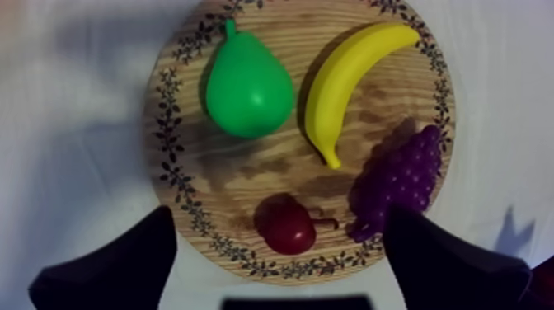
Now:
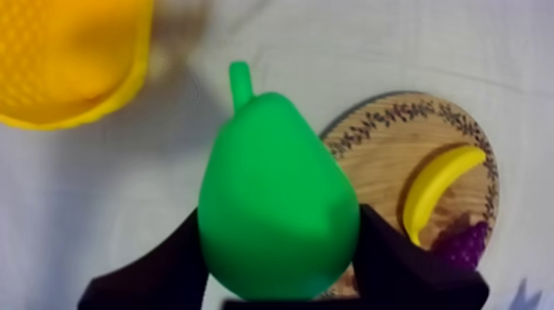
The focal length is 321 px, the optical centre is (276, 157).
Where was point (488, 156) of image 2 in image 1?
[426, 40]
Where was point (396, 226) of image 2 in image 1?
[302, 143]
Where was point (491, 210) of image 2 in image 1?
[446, 114]
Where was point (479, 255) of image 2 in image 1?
[435, 175]
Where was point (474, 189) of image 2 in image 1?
[414, 86]
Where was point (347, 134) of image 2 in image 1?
[203, 25]
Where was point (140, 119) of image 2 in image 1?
out of view
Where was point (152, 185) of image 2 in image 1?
[9, 132]
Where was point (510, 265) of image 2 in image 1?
[488, 190]
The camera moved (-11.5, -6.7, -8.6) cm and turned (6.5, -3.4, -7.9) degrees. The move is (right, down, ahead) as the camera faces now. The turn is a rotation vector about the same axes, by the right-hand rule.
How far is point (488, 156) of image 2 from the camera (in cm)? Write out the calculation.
Match in image 1: (426, 40)
Lens distortion: too large to triangulate
Depth by eye ≈ 39.8 cm
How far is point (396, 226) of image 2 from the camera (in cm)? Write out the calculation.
Match in image 1: (302, 143)
Lens distortion: too large to triangulate
Depth by eye ≈ 39.6 cm
